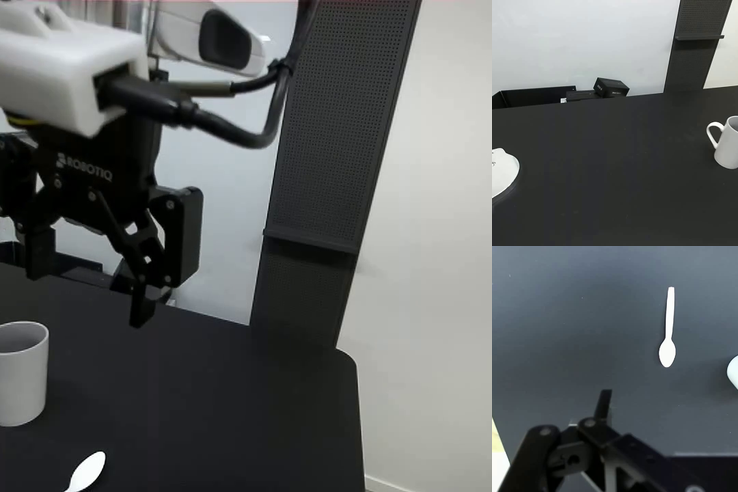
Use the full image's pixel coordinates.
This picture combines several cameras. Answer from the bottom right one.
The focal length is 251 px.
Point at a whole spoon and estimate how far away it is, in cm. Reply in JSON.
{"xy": [668, 327], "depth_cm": 46.3}
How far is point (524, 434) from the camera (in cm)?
52.4
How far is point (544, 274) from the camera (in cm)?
40.1
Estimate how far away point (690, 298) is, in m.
0.449
